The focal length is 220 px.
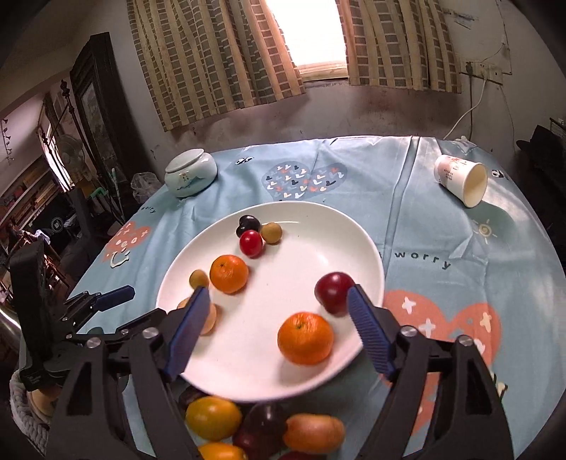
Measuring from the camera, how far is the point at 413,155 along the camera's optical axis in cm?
37.0

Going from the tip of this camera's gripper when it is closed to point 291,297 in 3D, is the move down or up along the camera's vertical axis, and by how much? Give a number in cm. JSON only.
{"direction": "down", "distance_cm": 3.3}

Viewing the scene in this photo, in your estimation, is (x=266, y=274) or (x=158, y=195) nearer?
(x=266, y=274)

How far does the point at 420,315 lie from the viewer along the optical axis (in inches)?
6.55

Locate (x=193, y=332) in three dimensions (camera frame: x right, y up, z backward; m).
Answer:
(-0.041, -0.048, -0.088)

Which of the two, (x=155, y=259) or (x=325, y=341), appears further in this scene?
(x=155, y=259)

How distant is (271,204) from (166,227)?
0.24 m

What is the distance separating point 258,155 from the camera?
52.4cm

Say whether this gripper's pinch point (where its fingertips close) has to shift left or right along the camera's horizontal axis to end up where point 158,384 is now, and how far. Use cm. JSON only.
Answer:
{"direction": "left", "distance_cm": 3.7}

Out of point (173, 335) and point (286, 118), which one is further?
point (286, 118)

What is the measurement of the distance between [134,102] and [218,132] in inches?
29.87

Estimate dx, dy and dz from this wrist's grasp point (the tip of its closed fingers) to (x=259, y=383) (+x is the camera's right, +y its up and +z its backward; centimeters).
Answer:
(-1.9, -9.4, -2.4)

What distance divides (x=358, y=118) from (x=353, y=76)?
23.5cm

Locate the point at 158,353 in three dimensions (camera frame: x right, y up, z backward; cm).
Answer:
(-4.5, -4.5, -6.2)

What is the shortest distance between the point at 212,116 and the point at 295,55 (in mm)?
565

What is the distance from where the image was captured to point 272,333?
0.20m

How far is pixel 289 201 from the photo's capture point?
0.990ft

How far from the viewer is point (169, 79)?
817mm

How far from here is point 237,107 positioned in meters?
0.86

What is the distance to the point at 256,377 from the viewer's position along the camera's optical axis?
161mm

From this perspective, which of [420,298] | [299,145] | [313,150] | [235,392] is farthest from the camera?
[299,145]

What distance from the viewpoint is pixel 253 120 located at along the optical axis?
3.302ft

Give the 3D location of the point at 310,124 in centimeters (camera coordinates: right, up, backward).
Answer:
(14.4, 50.1, -93.4)

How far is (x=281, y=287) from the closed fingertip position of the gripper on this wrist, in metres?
0.11

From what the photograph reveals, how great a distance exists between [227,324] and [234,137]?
109.8 centimetres

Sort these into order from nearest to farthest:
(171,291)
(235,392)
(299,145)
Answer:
(235,392) → (171,291) → (299,145)

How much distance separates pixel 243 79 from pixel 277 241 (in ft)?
2.53
